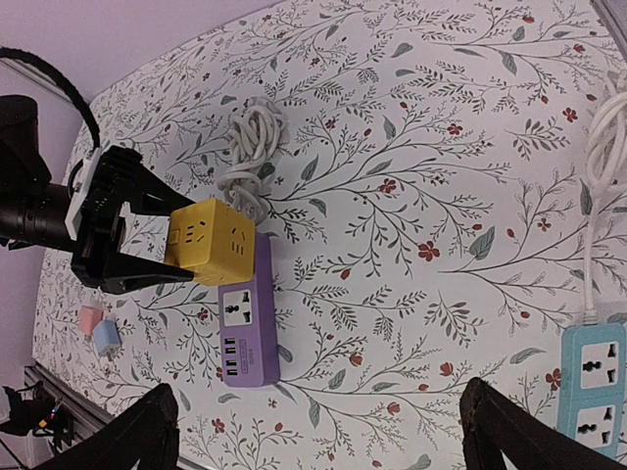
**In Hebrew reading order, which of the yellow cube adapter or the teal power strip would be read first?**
the teal power strip

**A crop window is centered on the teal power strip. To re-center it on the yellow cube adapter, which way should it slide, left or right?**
left

